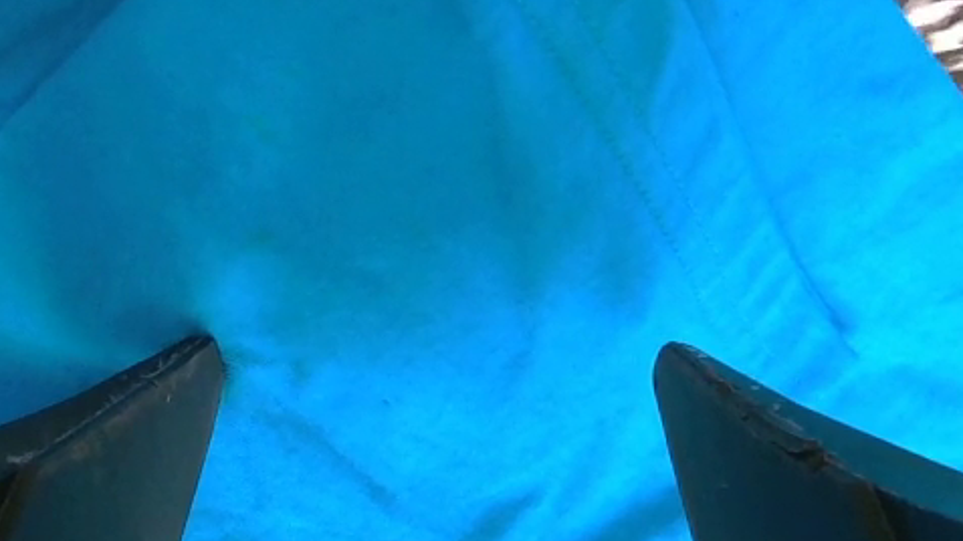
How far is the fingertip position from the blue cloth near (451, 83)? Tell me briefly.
approx 51 mm
